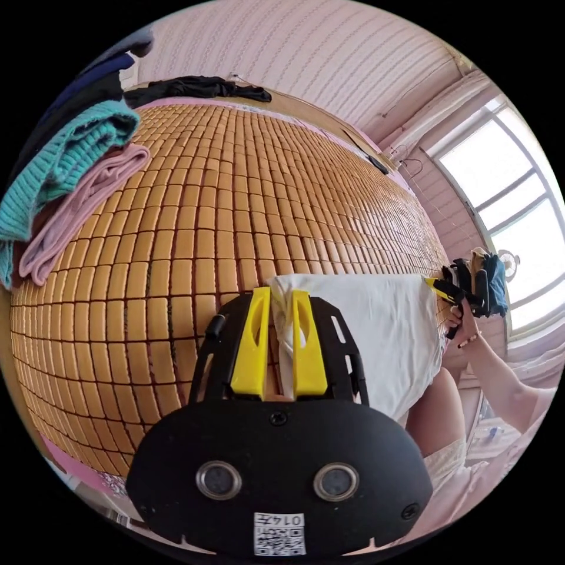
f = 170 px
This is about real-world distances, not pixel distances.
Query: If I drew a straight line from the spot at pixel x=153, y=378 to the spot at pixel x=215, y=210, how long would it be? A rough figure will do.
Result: Approx. 21 centimetres
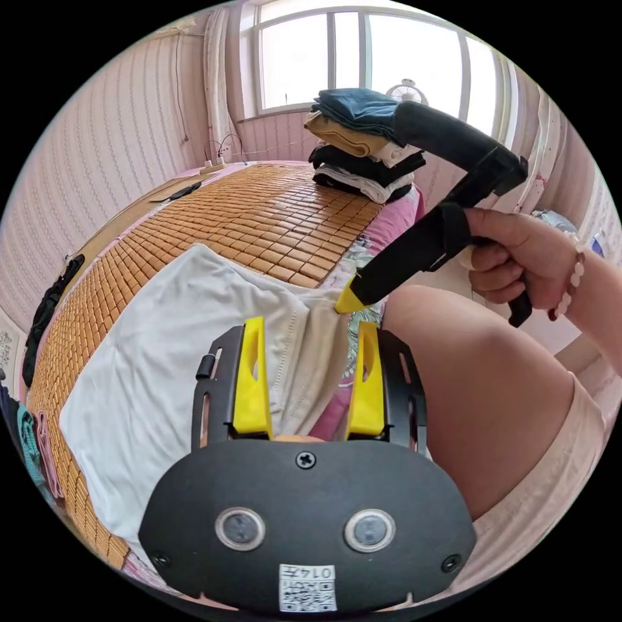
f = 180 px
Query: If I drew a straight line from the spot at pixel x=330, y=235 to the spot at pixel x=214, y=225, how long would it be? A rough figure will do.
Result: Approx. 30 centimetres
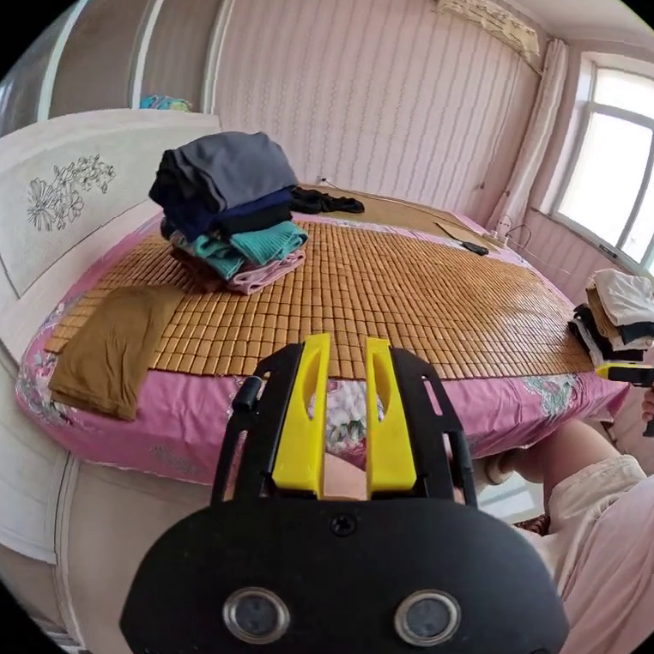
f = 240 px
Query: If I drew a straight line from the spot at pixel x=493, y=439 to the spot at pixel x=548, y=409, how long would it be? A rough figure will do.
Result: Approx. 20 centimetres
